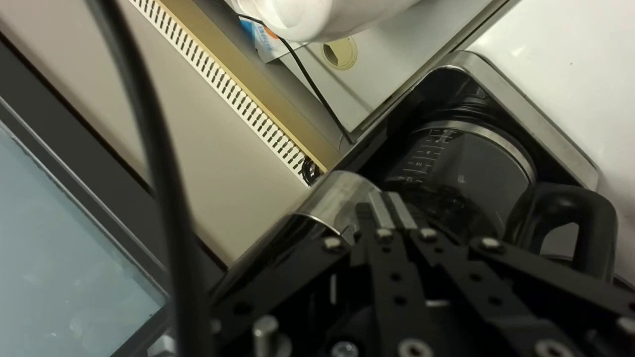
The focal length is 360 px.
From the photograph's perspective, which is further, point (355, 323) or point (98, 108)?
point (98, 108)

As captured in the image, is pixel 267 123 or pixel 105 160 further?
pixel 267 123

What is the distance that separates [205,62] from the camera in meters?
0.602

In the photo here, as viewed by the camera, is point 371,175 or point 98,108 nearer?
point 371,175

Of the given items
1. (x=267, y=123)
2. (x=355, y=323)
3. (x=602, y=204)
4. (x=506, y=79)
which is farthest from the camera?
(x=267, y=123)

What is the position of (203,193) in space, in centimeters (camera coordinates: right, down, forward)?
(-18.2, 2.2, 57.5)

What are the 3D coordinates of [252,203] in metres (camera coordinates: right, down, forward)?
(-0.107, 0.038, 0.591)

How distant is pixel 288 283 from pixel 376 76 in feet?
1.782

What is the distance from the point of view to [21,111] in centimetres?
49.0

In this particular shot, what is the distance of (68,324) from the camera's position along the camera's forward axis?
0.511m

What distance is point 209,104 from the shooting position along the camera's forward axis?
0.623 metres

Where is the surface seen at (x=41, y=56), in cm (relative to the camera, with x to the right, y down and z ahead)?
(-40.8, -18.3, 53.8)

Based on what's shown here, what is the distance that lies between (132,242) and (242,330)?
18.84 inches

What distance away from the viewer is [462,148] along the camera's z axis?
1.032 feet

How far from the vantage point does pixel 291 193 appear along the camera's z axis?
24.17 inches

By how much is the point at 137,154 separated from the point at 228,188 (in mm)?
141

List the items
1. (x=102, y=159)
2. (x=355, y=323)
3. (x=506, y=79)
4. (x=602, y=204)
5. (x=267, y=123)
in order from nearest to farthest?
(x=355, y=323) → (x=602, y=204) → (x=506, y=79) → (x=102, y=159) → (x=267, y=123)

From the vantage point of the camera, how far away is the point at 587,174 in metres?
0.337

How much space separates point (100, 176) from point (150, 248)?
0.397 feet

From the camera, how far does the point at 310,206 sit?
0.686 feet

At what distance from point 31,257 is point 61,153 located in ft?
0.513

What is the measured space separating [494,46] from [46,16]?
617 mm

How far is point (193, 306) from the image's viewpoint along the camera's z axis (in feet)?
0.247
